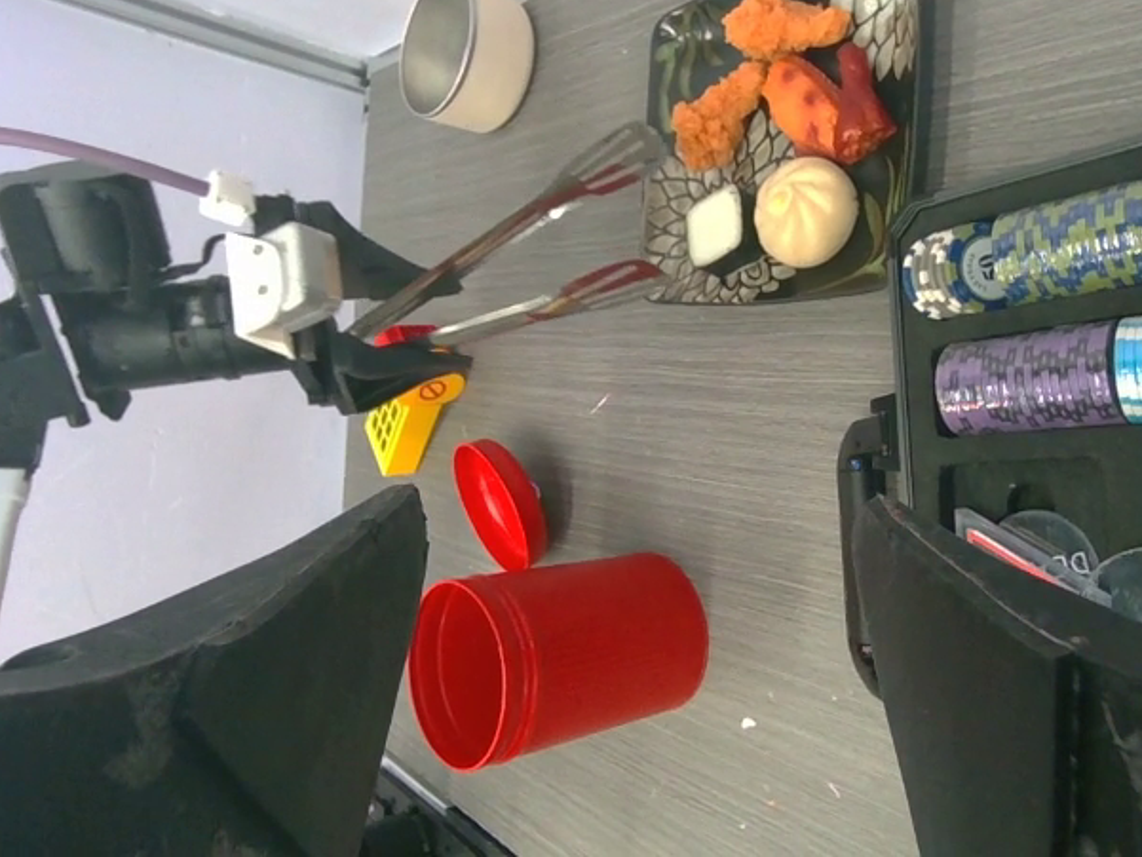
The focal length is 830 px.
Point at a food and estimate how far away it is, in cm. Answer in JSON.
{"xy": [806, 211], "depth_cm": 43.0}
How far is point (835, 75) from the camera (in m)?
0.447
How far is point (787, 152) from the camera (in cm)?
47.9
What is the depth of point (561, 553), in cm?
63.4
